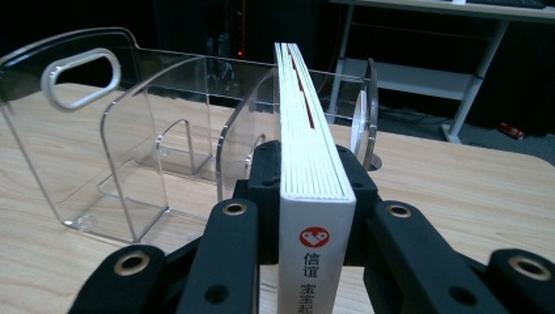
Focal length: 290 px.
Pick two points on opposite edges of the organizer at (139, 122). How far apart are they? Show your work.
Physical span ~ 18.9 cm
Edge pixels: (106, 235), (151, 49)
Apparent span = sqrt((151 - 106)**2 + (235 - 49)**2) = 191 px
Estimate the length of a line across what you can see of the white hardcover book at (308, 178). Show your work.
Physical span ~ 1.8 cm
Edge pixels: (282, 178), (347, 178)
Apparent span = 347 - 282 = 65 px
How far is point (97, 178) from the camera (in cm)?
28.2
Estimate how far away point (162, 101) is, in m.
0.235
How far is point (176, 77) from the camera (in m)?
0.245
